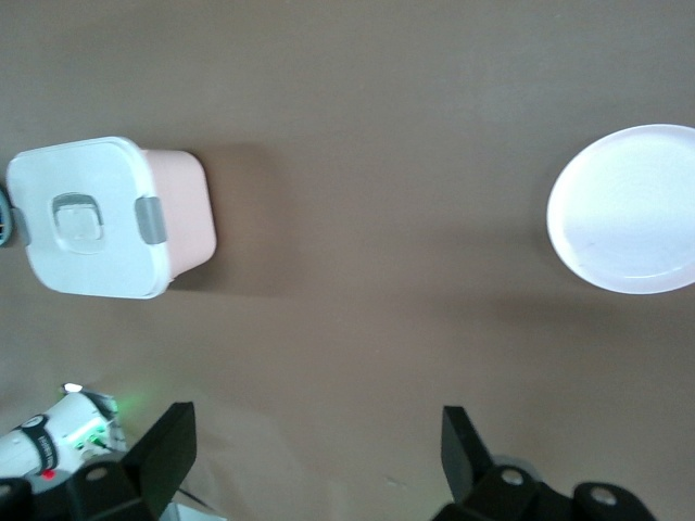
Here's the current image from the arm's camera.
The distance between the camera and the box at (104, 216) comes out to 624 millimetres.
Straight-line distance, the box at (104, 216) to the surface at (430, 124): 490 millimetres.
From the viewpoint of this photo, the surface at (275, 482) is 847 millimetres away.
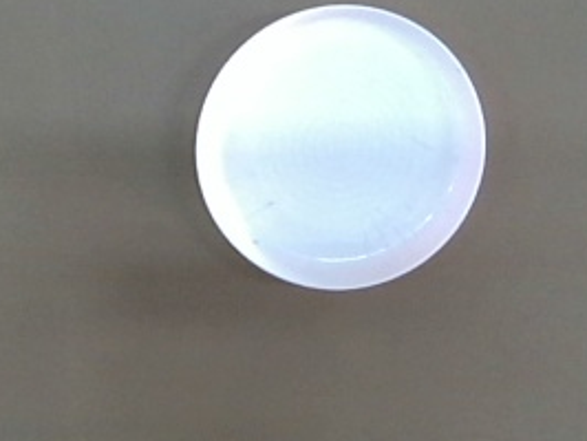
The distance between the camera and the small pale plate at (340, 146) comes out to 561 millimetres.
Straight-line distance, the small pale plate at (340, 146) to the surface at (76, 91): 176 millimetres.
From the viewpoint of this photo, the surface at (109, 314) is 585 millimetres away.
